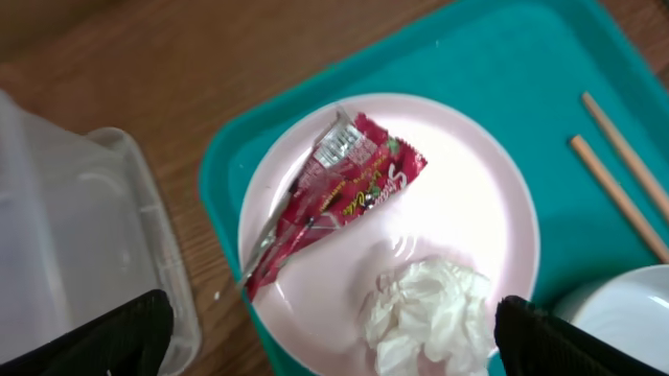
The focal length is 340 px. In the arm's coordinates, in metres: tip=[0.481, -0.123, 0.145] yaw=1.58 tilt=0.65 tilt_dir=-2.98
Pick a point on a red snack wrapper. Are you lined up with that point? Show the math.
Red snack wrapper: at (340, 193)
Spot straight below the gripper: (356, 276)
Error right in the image: about -0.009 m
Error up in the image: about 0.051 m
Image right, in the arm's axes = (cos(yaw), sin(yaw)) = (cos(1.58), sin(1.58)) = (-0.009, 1.000)
Image up, in the arm's axes = (-sin(yaw), cos(yaw)) = (-1.000, -0.009)
Move = error right * image right + error up * image up = -0.009 * (-0.009, 1.000) + 0.051 * (-1.000, -0.009) = (-0.051, -0.009) m
Target = tip + move = (0.481, -0.123) + (-0.051, -0.009) = (0.430, -0.132) m
Length of the move = sqrt((-0.051)^2 + (-0.009)^2) = 0.052 m
Lined up (within 0.02 m)? 0.052 >= 0.02, so no
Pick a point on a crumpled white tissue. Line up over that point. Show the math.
Crumpled white tissue: at (429, 312)
Spot straight below the gripper: (356, 276)
Error right in the image: about 0.043 m
Error up in the image: about -0.017 m
Image right, in the arm's axes = (cos(yaw), sin(yaw)) = (cos(1.58), sin(1.58)) = (-0.009, 1.000)
Image up, in the arm's axes = (-sin(yaw), cos(yaw)) = (-1.000, -0.009)
Move = error right * image right + error up * image up = 0.043 * (-0.009, 1.000) + (-0.017) * (-1.000, -0.009) = (0.017, 0.043) m
Target = tip + move = (0.481, -0.123) + (0.017, 0.043) = (0.498, -0.080) m
Length of the move = sqrt(0.017^2 + 0.043^2) = 0.046 m
Lined up before the move (within 0.02 m)? 0.046 >= 0.02, so no
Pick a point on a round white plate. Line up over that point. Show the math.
Round white plate: at (459, 198)
Spot straight below the gripper: (356, 276)
Error right in the image: about 0.069 m
Error up in the image: about 0.052 m
Image right, in the arm's axes = (cos(yaw), sin(yaw)) = (cos(1.58), sin(1.58)) = (-0.009, 1.000)
Image up, in the arm's axes = (-sin(yaw), cos(yaw)) = (-1.000, -0.009)
Move = error right * image right + error up * image up = 0.069 * (-0.009, 1.000) + 0.052 * (-1.000, -0.009) = (-0.053, 0.069) m
Target = tip + move = (0.481, -0.123) + (-0.053, 0.069) = (0.428, -0.054) m
Length of the move = sqrt((-0.053)^2 + 0.069^2) = 0.087 m
Lined up before the move (within 0.02 m)? 0.087 >= 0.02, so no
